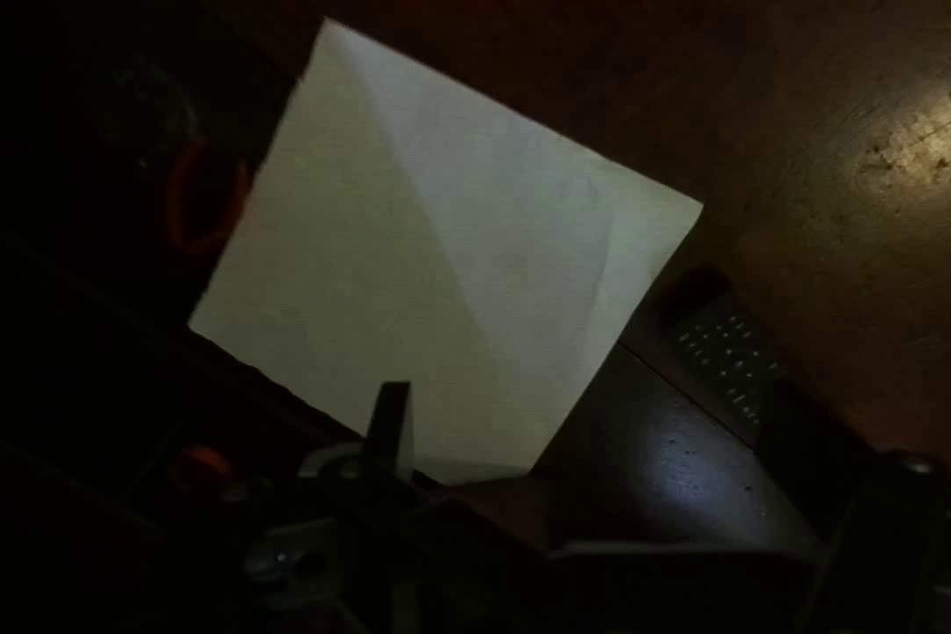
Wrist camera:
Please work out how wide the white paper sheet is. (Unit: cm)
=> roughly 27 cm
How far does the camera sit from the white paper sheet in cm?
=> roughly 44 cm
